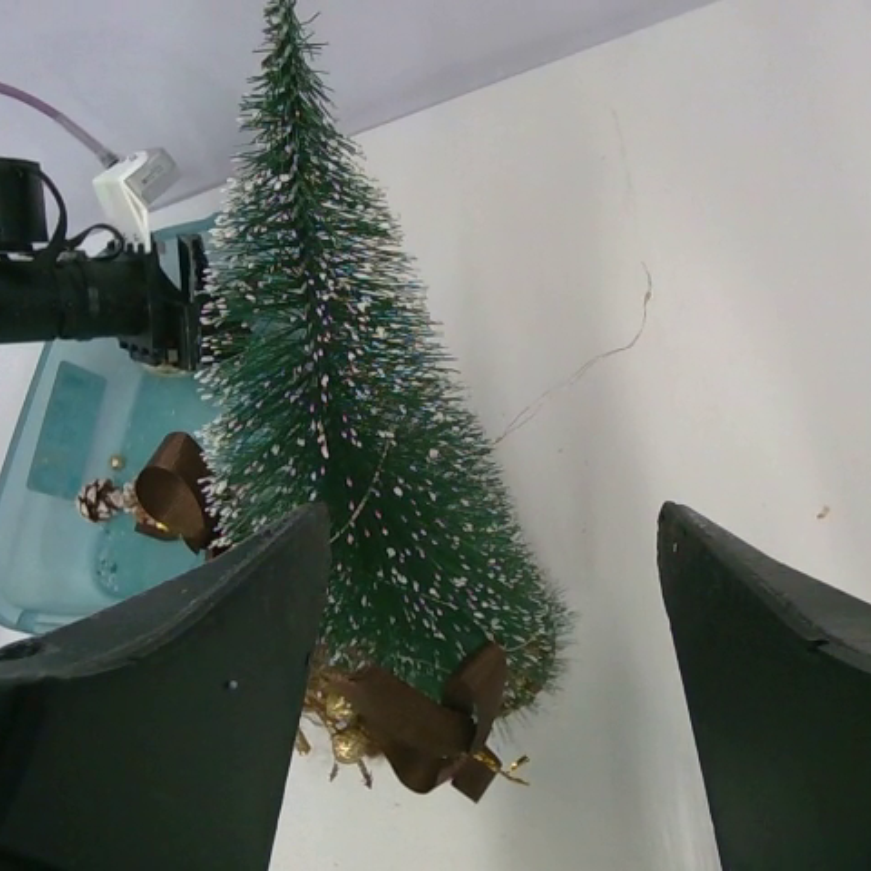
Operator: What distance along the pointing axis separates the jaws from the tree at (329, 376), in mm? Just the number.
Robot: 49
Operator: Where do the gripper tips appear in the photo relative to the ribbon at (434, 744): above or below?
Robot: Above.
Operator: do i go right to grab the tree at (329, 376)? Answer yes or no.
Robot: No.
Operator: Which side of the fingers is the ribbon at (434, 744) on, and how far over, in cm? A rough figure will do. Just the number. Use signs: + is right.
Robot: -2
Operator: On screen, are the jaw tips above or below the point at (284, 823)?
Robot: Above.
